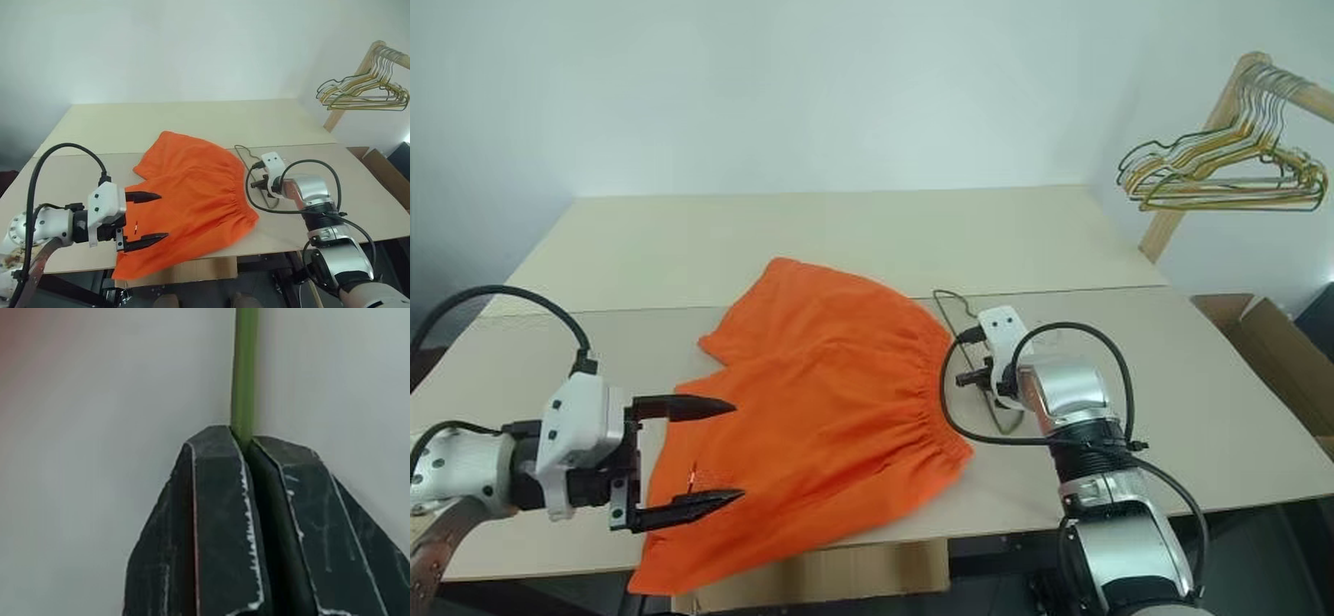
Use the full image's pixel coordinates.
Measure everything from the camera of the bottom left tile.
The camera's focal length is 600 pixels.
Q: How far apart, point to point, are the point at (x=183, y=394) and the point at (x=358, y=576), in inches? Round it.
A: Looks like 2 in.
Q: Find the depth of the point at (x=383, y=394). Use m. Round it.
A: The camera is 0.10 m from the point at (x=383, y=394).
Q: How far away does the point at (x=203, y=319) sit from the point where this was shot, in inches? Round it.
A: Depth: 4 in.
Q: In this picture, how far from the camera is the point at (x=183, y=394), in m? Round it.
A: The point at (x=183, y=394) sits about 0.11 m away.
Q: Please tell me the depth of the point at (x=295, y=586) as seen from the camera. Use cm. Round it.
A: Approximately 6 cm.
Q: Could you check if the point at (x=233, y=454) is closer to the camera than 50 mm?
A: nope
